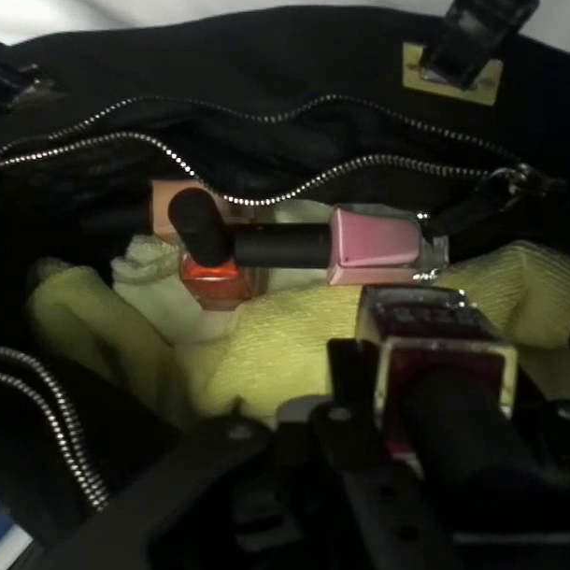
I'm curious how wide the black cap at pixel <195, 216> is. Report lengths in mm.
Roughly 16 mm.
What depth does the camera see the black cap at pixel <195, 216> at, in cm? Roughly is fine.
The depth is 24 cm.
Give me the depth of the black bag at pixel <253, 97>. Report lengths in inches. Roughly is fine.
The depth is 9 in.
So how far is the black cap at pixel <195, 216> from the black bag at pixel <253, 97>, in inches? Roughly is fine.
Looks like 2 in.
